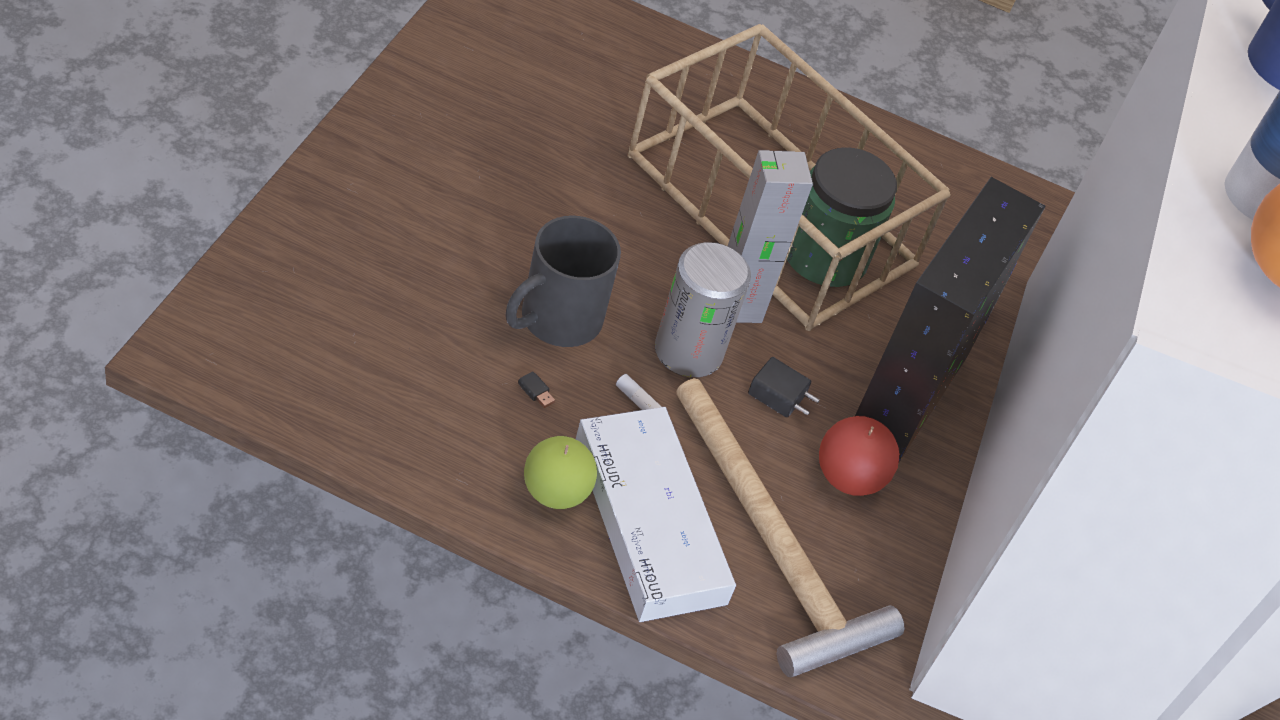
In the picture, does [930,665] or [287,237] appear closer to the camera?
[930,665]

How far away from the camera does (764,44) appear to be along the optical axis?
2905 mm

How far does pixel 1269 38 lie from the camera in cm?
127.3

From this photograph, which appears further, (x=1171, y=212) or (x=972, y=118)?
(x=972, y=118)

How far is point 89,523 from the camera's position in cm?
211.8

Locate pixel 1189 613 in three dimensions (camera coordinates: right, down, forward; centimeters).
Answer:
(39.6, 18.3, 125.9)

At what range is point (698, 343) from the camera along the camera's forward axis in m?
1.583

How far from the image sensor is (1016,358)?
1.627 m

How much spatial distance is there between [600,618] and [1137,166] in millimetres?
569

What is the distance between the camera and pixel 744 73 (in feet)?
6.031

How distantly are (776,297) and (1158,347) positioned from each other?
63.9cm

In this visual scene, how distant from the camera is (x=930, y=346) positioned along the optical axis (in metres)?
1.490

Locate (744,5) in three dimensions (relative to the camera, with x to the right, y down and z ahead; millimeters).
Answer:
(177, -600, 2959)

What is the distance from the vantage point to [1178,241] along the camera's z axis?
116.0 centimetres

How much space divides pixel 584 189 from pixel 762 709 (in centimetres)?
73.1

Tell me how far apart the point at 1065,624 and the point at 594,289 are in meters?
0.511

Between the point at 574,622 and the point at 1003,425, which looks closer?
the point at 1003,425
